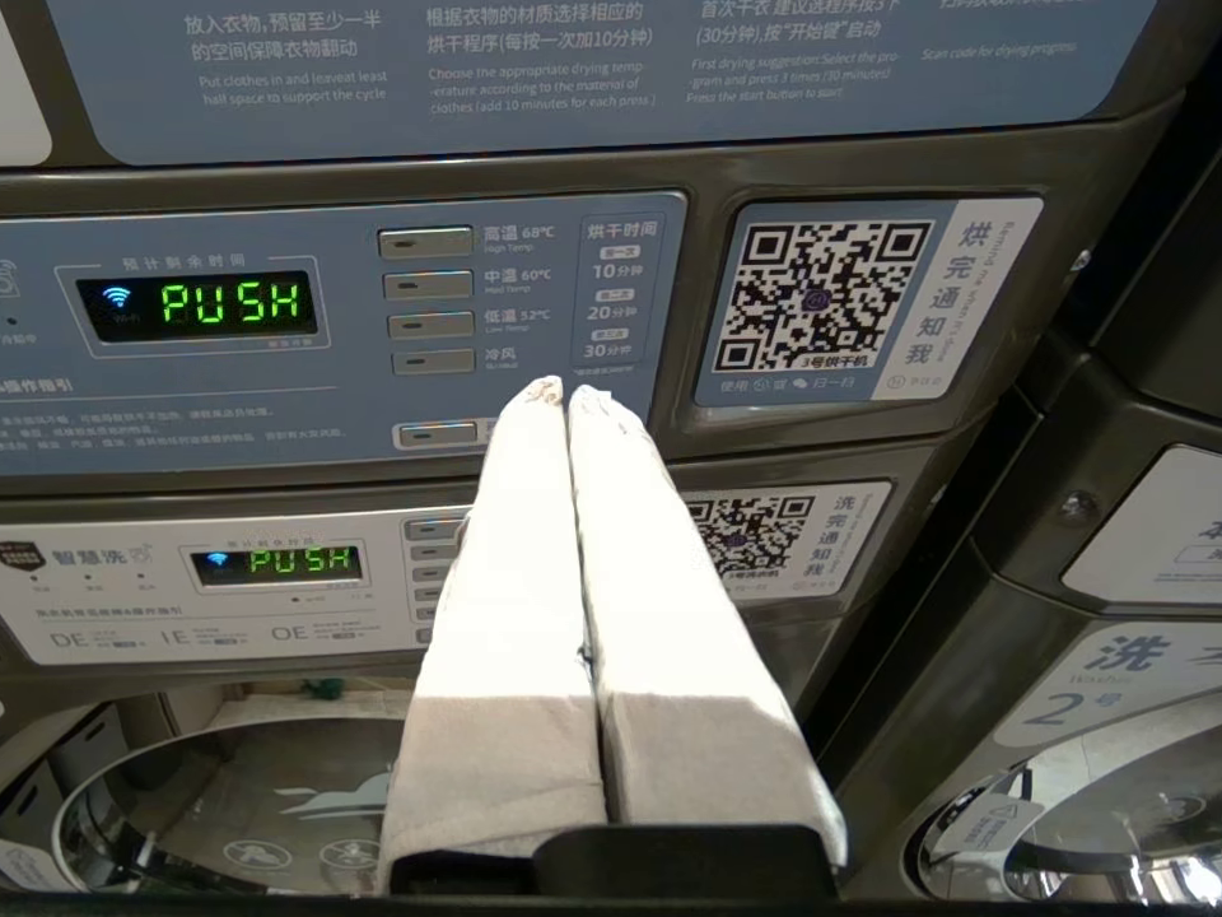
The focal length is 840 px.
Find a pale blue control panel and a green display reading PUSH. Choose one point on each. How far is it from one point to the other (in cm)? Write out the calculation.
Pale blue control panel: pixel (56, 344), depth ≈ 26.3 cm
Green display reading PUSH: pixel (232, 303), depth ≈ 25.5 cm
Gap across the image ≈ 5.9 cm
Depth gap = 26.3 - 25.5 = 0.8 cm
Straight-line distance = √(gap across the image² + depth gap²) = √(5.9² + 0.8²) = 6.0 cm
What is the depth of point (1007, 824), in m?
0.64
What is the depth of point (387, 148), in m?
0.22
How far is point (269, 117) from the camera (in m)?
0.21
